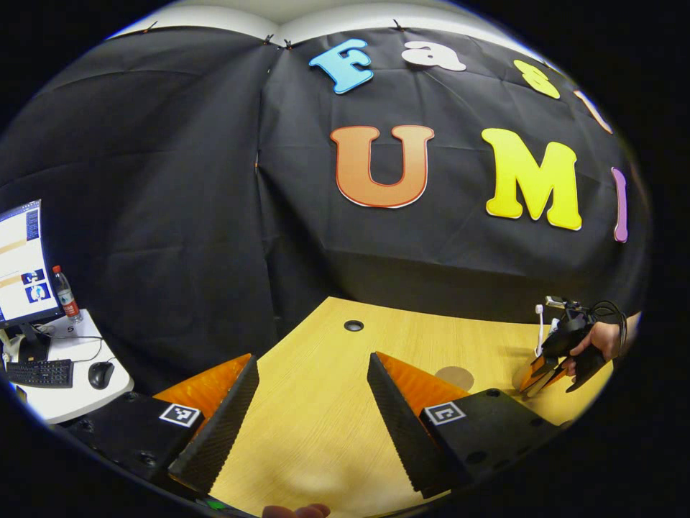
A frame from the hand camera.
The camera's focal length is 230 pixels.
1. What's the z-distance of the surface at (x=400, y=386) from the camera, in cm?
10.4 cm
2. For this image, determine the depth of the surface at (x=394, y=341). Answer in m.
0.485 m
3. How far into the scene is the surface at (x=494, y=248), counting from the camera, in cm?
52.6 cm
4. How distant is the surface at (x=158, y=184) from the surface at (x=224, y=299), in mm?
541 mm
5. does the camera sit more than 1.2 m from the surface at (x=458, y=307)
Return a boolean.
false
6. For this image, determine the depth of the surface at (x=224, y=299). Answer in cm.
74.7 cm
